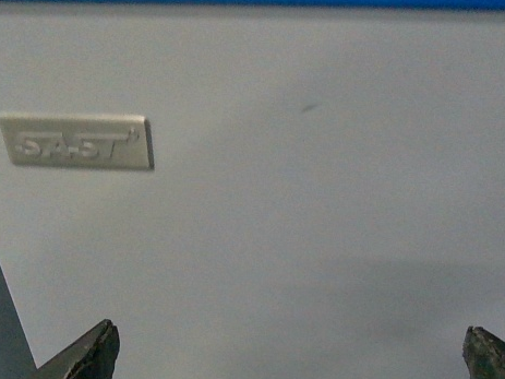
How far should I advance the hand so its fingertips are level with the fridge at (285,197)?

about 4.8 inches

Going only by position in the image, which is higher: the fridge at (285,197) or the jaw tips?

the fridge at (285,197)

